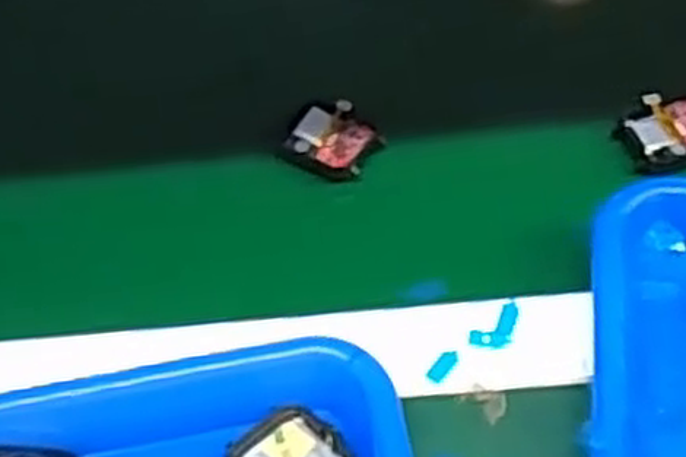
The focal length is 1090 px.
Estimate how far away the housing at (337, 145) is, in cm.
51.9
